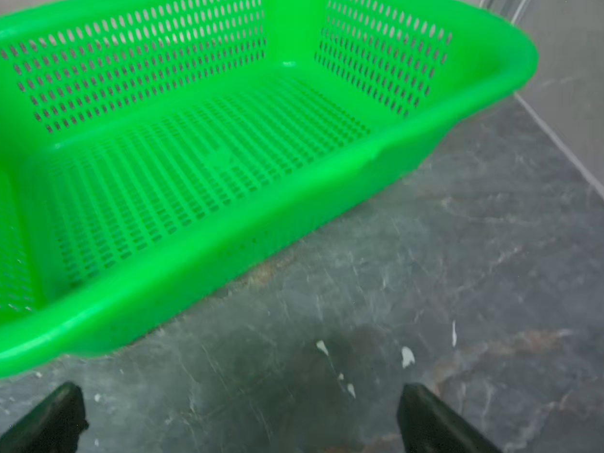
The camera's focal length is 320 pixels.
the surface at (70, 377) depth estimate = 6.4 inches
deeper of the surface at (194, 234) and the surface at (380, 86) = the surface at (380, 86)
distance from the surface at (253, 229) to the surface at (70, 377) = 5.5 inches
